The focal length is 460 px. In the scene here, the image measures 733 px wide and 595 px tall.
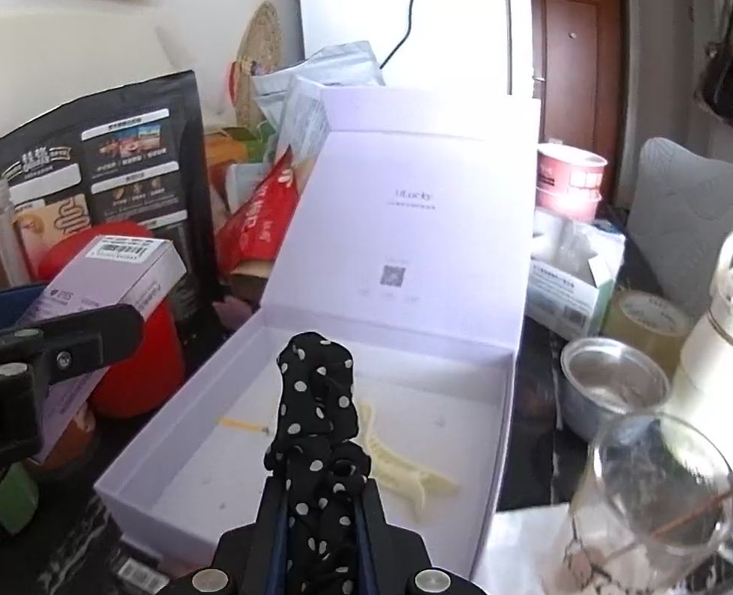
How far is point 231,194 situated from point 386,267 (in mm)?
298

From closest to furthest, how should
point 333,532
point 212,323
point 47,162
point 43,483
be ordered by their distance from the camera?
1. point 333,532
2. point 43,483
3. point 47,162
4. point 212,323

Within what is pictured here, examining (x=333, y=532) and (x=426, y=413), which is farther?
(x=426, y=413)

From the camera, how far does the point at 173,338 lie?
1.229 feet

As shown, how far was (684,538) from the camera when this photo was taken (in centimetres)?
16.1

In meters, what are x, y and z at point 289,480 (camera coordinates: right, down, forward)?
(-0.018, 0.043, 0.101)

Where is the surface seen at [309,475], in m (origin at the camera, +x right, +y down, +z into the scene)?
(-0.013, 0.042, 0.101)

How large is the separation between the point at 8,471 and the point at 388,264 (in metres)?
0.345

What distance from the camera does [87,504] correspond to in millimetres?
272

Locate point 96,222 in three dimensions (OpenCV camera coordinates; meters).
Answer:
(-0.251, -0.080, 0.379)

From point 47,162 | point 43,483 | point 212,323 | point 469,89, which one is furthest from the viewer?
point 469,89

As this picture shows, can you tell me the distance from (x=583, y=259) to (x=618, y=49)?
3.690 m

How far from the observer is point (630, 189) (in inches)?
126.36

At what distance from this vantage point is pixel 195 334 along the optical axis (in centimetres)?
46.8

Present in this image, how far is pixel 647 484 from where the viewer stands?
19.4 centimetres

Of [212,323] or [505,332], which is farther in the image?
[212,323]

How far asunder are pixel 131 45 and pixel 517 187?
0.559 m

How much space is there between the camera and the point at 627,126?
10.090ft

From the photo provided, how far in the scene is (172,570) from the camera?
8.99 inches

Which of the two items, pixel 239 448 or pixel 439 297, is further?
pixel 439 297

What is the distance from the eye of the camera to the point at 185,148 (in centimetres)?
39.9

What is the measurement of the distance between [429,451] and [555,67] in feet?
12.660

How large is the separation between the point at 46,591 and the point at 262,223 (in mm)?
381
